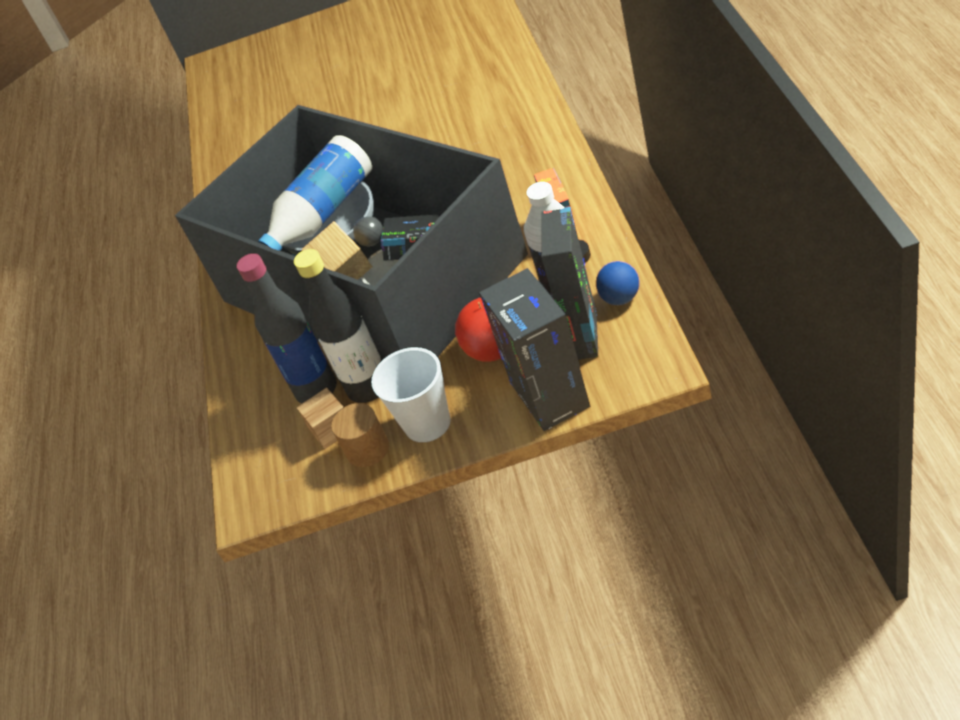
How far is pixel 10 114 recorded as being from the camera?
3.62m

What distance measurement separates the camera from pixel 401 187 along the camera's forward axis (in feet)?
5.55

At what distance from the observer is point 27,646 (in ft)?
7.19

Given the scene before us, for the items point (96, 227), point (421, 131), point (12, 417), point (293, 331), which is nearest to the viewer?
point (293, 331)

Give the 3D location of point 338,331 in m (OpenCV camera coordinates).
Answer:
(-0.172, -0.035, 1.414)

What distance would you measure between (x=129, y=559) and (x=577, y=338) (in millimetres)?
1234

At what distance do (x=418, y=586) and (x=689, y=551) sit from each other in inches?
18.88

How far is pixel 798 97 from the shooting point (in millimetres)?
1508

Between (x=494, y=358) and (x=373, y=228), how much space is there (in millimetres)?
243

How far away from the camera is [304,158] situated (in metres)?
1.75

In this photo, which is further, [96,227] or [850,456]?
[96,227]

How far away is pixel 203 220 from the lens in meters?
1.64

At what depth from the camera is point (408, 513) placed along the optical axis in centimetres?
218.0

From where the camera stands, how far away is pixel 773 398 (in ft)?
7.05

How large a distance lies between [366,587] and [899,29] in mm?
1851

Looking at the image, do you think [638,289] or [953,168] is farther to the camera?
[953,168]

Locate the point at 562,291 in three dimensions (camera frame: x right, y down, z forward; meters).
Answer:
(0.098, -0.081, 1.379)
